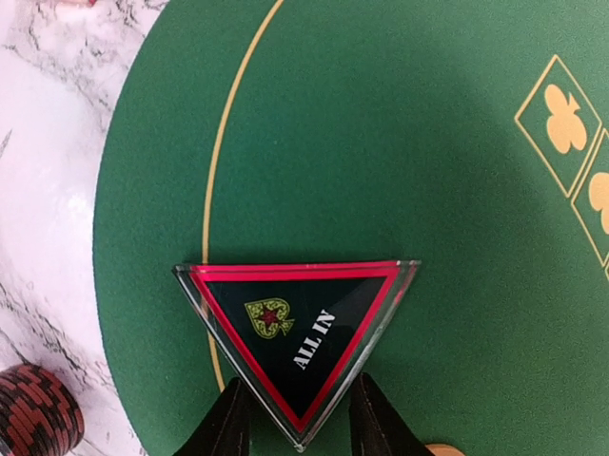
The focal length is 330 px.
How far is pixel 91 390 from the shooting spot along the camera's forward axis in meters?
0.091

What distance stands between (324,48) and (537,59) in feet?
0.323

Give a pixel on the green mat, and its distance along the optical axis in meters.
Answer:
(401, 123), 0.098 meters

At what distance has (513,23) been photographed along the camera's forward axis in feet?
0.339

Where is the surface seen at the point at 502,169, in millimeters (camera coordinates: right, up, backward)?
(75, 20, -101)

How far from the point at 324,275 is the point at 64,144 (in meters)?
0.096

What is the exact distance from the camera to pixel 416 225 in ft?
0.322

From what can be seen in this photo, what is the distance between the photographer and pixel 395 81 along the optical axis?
0.321ft

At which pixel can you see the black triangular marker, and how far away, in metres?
(297,327), 0.091 metres

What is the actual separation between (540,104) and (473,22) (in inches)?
1.72

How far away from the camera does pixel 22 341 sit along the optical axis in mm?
88

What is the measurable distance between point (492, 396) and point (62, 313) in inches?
6.42

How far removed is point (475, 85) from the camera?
0.101m

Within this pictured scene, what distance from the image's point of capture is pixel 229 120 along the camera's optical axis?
93 millimetres

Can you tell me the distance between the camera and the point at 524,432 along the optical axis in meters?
0.104

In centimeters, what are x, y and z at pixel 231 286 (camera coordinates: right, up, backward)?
(-1.8, -1.7, -9.0)
